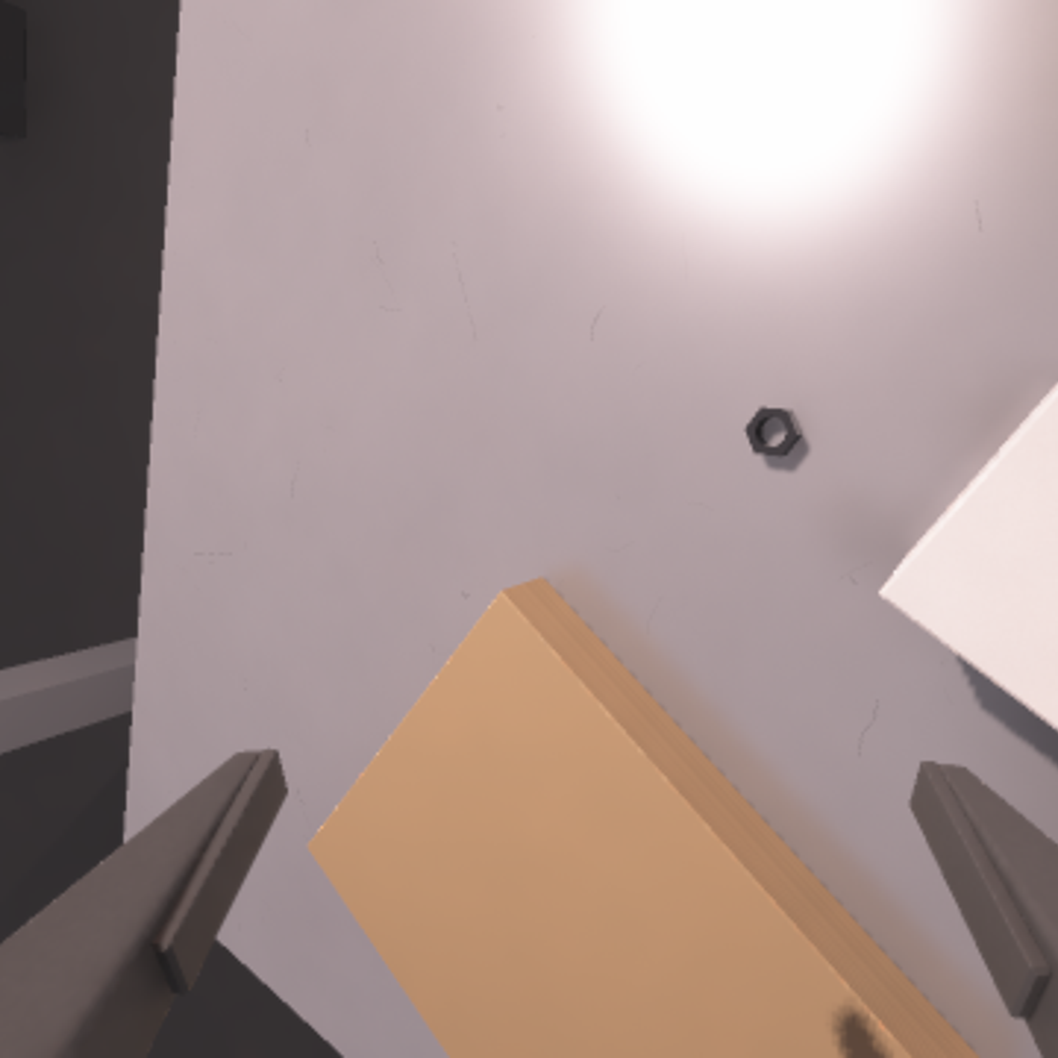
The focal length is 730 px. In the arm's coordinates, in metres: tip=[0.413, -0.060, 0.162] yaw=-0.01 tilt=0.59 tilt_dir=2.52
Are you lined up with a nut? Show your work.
Nut: at (789, 430)
Where the gripper would land: (833, 571)
Gap right in the image ≈ -0.012 m
Gap up in the image ≈ 0.039 m
Image right, in the arm's axes = (cos(yaw), sin(yaw)) = (cos(-0.01), sin(-0.01)) = (1.000, -0.010)
Image up, in the arm's axes = (-sin(yaw), cos(yaw)) = (0.010, 1.000)
Move = gap right * image right + gap up * image up = -0.012 * (1.000, -0.010) + 0.039 * (0.010, 1.000) = (-0.012, 0.039) m
Target = tip + move = (0.413, -0.060) + (-0.012, 0.039) = (0.401, -0.021) m
Distance to move = sqrt((-0.012)^2 + 0.039^2) = 0.041 m
Lined up (within 0.02 m)? 0.041 >= 0.02, so no
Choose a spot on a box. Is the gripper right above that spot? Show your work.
Box: at (595, 874)
Where the gripper would land: (833, 571)
Gap right in the image ≈ -0.061 m
Gap up in the image ≈ -0.098 m
Image right, in the arm's axes = (cos(yaw), sin(yaw)) = (cos(-0.01), sin(-0.01)) = (1.000, -0.010)
Image up, in the arm's axes = (-sin(yaw), cos(yaw)) = (0.010, 1.000)
Move = gap right * image right + gap up * image up = -0.061 * (1.000, -0.010) + (-0.098) * (0.010, 1.000) = (-0.062, -0.097) m
Target = tip + move = (0.413, -0.060) + (-0.062, -0.097) = (0.351, -0.157) m
Distance to move = sqrt((-0.062)^2 + (-0.097)^2) = 0.115 m
Lined up (within 0.02 m)? 0.115 >= 0.02, so no
